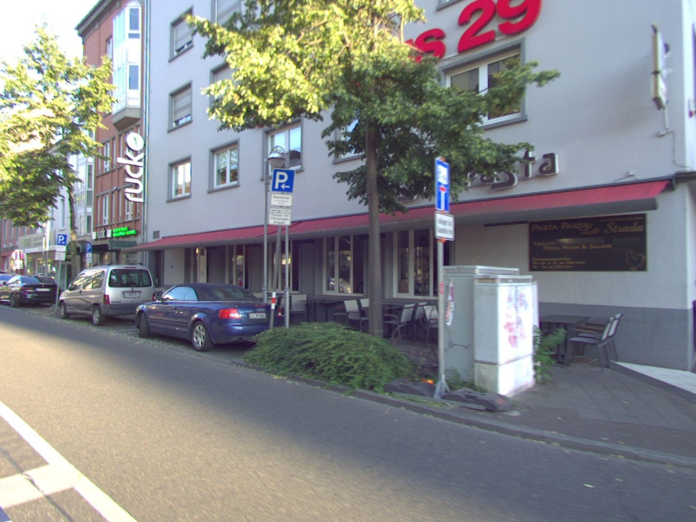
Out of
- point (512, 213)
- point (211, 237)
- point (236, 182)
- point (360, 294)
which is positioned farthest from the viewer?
point (236, 182)

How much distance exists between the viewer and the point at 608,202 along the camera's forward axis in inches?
267

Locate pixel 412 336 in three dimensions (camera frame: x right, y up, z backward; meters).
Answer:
(1.55, -1.78, -11.11)

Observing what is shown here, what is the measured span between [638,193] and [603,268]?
2003 mm

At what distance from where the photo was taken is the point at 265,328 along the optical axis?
9038 mm

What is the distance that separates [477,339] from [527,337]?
3.42 metres

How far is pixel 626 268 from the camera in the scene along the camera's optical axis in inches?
327

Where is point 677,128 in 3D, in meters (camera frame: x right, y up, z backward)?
(5.54, 2.17, -7.91)

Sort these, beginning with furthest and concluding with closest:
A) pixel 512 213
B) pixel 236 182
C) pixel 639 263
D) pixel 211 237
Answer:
pixel 236 182
pixel 211 237
pixel 639 263
pixel 512 213

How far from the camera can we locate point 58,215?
97.0 ft

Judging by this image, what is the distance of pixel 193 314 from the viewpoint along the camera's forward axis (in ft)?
30.0

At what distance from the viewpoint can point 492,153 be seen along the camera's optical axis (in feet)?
25.5

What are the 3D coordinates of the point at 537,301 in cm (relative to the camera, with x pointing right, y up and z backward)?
(268, -56, -656)

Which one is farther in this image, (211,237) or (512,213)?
(211,237)

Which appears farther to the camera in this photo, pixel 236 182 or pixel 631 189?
pixel 236 182

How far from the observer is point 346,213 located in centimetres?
1265

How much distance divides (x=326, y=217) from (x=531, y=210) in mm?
6599

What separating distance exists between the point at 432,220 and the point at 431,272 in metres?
2.63

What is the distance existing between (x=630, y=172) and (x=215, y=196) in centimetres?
1330

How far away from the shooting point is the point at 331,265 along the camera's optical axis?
1385 cm

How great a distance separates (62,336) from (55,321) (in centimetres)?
441

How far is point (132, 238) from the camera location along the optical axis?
2155 centimetres

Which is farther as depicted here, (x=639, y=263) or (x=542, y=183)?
(x=542, y=183)
